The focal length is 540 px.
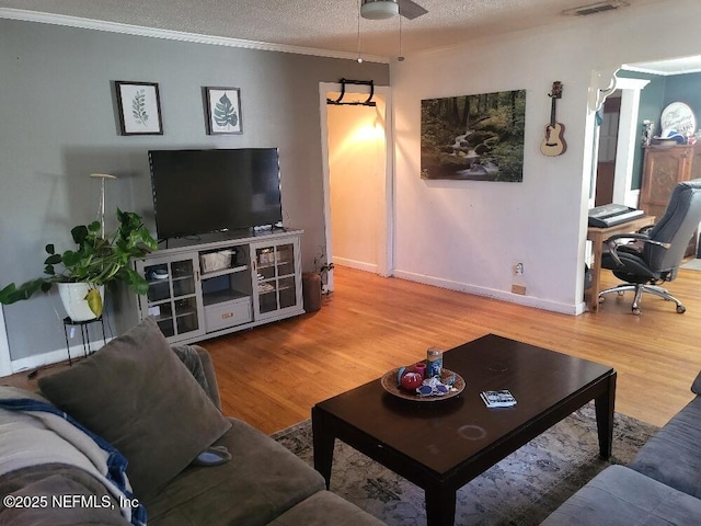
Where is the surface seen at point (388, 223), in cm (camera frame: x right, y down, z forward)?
(40, -43, 573)

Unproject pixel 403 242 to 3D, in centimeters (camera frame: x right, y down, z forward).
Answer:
(56, -21, 570)

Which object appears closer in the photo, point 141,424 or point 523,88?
point 141,424

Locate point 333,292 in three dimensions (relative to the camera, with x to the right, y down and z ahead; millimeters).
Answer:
(-168, 288, 5328)

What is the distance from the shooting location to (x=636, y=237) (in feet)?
13.8

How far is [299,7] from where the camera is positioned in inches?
131

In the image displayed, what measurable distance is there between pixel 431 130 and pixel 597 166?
2733 mm

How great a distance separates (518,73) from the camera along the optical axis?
4.44 m

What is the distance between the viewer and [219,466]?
165 cm

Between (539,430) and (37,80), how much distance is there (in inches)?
139

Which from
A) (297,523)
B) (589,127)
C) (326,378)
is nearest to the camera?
(297,523)

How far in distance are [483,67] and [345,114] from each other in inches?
70.7

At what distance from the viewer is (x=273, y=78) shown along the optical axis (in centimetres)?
458

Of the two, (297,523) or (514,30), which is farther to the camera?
(514,30)

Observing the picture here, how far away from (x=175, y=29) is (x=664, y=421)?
3.92m

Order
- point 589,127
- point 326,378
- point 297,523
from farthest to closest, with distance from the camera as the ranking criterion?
1. point 589,127
2. point 326,378
3. point 297,523

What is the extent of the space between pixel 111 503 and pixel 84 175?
3091mm

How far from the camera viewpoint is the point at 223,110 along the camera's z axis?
4.30m

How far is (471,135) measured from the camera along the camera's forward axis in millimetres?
4820

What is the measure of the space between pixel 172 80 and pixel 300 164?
1.33 metres

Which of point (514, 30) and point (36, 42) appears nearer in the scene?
point (36, 42)

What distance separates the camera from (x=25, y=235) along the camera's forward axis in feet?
11.5

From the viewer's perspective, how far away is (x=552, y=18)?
12.9 ft
